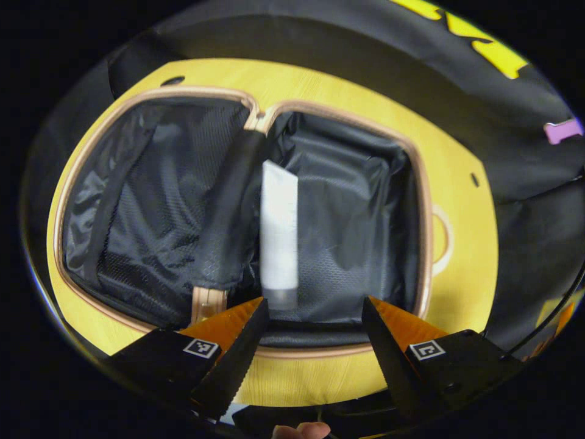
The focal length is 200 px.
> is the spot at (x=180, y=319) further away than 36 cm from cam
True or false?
false
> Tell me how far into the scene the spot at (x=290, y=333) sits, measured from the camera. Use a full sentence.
The estimated depth of the spot at (x=290, y=333) from the camera is 16.3 cm.
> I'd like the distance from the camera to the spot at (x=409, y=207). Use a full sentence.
The photo places the spot at (x=409, y=207) at a depth of 21.2 cm.
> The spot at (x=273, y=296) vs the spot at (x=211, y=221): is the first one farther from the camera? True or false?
true
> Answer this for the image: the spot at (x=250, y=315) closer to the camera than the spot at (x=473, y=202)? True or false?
true
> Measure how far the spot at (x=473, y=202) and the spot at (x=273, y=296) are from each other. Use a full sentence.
Measured in 3D, the distance from the spot at (x=473, y=202) to the spot at (x=273, y=296) is 55.1 cm.
